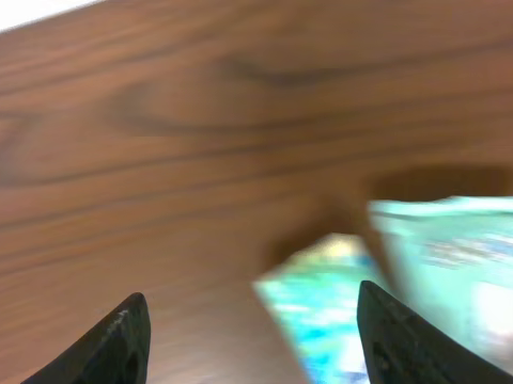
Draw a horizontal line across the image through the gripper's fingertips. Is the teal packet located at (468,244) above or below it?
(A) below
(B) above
B
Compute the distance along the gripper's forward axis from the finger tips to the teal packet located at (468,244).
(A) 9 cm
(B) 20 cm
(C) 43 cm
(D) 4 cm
A
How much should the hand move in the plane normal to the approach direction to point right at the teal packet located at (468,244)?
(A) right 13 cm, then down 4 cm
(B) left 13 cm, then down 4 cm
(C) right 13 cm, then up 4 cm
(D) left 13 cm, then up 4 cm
A
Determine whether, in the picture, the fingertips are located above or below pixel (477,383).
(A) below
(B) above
B
